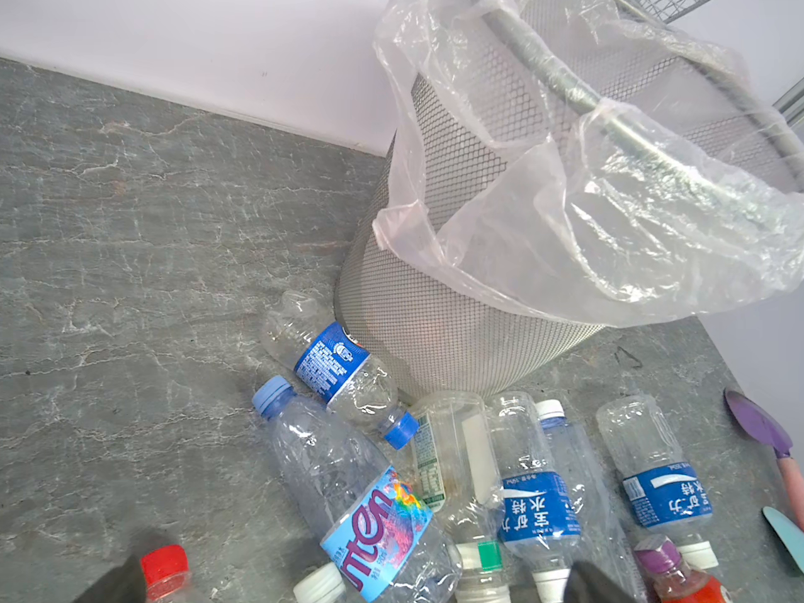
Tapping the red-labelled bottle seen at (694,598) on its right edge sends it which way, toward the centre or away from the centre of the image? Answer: toward the centre
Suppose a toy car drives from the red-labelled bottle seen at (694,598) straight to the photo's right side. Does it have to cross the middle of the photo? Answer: no
